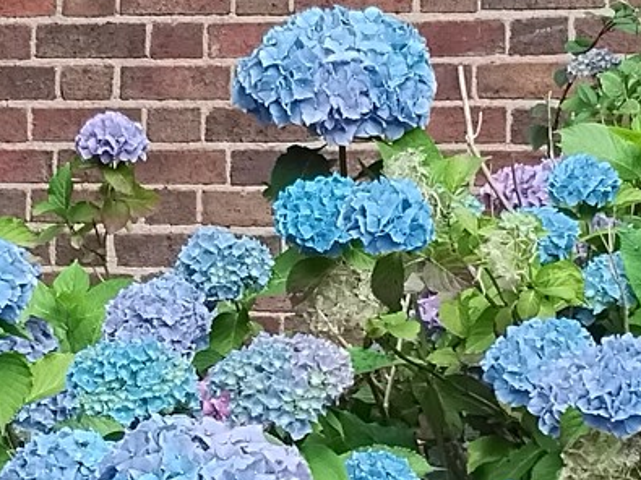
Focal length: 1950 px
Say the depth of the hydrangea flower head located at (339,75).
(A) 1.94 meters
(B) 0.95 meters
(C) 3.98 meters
A
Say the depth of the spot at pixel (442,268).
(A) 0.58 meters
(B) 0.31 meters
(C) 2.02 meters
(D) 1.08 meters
C
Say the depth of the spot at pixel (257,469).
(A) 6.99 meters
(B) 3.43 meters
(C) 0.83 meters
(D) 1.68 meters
D
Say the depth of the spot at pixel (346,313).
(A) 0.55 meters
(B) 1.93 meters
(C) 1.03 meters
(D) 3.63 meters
B
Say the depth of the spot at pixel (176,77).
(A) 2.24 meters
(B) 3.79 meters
B
